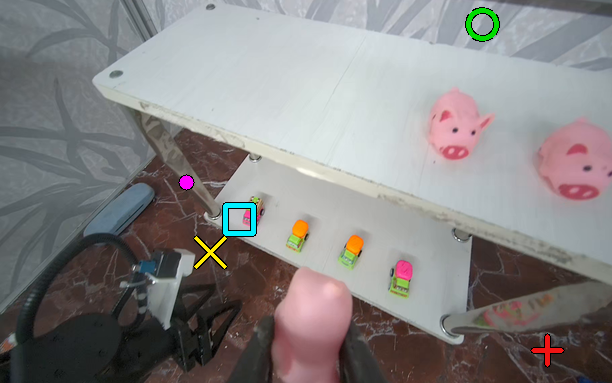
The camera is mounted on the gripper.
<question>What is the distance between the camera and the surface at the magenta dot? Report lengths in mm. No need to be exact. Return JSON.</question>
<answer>{"answer_mm": 370}</answer>
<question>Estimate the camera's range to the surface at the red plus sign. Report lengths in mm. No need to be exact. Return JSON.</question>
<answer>{"answer_mm": 392}</answer>
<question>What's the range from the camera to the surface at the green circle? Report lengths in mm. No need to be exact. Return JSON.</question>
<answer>{"answer_mm": 344}</answer>
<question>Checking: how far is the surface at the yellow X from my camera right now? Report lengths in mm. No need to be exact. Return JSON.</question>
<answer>{"answer_mm": 496}</answer>
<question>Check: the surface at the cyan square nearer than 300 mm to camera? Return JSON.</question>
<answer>{"answer": false}</answer>
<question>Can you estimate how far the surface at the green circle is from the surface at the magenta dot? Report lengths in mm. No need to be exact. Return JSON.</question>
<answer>{"answer_mm": 507}</answer>
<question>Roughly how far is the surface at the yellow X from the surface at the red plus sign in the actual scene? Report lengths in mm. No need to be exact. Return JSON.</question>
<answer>{"answer_mm": 649}</answer>
